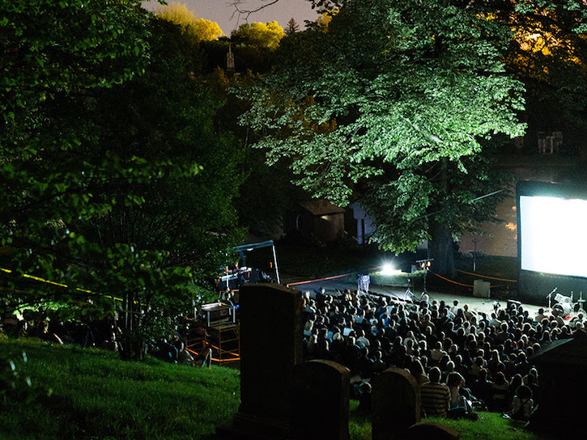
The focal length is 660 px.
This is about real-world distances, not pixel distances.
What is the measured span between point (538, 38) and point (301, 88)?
985 cm

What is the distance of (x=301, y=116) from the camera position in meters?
39.4

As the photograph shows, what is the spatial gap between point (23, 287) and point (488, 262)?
112 ft

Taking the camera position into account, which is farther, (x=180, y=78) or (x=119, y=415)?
(x=180, y=78)

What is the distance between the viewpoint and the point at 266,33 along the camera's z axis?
6768 cm

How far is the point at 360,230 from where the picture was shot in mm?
48424

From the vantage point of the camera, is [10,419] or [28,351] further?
[28,351]

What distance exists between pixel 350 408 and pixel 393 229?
16.8 meters

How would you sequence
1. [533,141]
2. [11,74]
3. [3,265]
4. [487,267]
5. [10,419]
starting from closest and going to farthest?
[11,74] < [10,419] < [3,265] < [487,267] < [533,141]

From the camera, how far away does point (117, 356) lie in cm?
1358

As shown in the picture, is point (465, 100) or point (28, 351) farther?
point (465, 100)

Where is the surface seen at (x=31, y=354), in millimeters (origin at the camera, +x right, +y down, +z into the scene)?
(-4362, 2245, 11332)

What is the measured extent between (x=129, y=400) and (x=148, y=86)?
233 inches

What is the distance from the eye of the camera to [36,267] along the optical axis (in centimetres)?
527

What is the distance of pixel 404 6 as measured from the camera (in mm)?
21345

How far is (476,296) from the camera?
27.0 meters

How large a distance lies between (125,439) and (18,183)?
12.4ft

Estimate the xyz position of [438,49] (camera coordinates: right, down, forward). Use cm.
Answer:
(530, -624, 2368)

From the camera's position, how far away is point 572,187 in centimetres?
2380

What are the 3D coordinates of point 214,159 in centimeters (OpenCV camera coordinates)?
(-148, -114, 1249)

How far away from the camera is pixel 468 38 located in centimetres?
2254

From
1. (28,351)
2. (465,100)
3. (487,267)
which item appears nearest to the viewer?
(28,351)

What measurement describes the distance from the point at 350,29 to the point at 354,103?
2.61m
